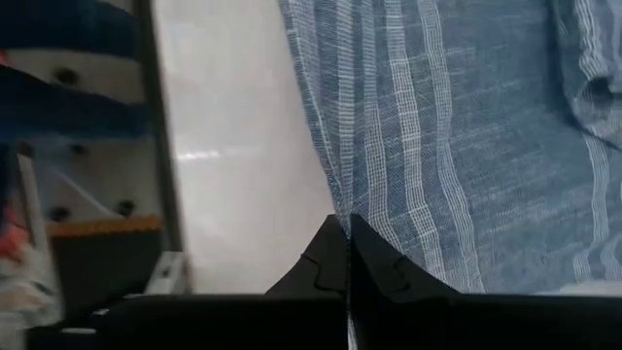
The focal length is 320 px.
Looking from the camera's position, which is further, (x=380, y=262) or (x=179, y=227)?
(x=179, y=227)

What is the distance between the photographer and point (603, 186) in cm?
20.9

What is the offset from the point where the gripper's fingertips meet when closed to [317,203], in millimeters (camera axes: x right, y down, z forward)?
(-8, 0, 111)

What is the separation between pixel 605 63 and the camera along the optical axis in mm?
186

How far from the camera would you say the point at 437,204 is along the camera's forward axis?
0.670ft

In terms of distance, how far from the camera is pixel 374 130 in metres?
0.197

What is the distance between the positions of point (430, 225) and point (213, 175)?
16.0 cm

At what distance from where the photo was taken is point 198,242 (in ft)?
0.818

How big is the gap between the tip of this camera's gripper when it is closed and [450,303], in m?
0.070

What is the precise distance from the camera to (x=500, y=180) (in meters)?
0.207

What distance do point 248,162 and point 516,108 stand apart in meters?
0.188

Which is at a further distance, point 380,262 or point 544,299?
point 380,262

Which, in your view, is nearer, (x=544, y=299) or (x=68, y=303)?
(x=544, y=299)

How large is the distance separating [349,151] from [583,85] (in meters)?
0.154

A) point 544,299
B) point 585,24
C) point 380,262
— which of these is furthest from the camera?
point 585,24

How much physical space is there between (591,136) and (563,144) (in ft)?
0.059

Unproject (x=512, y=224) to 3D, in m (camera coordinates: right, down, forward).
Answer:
(0.133, 0.031, 0.207)

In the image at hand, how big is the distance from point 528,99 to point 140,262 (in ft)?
0.990

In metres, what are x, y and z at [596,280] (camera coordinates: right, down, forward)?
(0.190, 0.069, 0.208)

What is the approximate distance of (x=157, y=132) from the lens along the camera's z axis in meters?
0.242

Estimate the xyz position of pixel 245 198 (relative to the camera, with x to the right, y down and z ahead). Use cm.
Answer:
(-5.1, 1.6, 23.5)

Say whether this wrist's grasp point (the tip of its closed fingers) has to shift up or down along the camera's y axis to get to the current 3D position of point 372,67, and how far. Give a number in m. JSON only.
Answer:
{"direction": "up", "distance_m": 0.087}

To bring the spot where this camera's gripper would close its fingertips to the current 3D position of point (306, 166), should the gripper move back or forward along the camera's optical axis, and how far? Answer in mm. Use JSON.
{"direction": "forward", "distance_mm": 110}

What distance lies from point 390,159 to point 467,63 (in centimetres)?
8.0

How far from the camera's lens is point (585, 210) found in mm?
210

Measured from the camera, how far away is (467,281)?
205 millimetres

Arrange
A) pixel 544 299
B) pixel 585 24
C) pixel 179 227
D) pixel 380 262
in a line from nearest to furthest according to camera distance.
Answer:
1. pixel 544 299
2. pixel 380 262
3. pixel 585 24
4. pixel 179 227
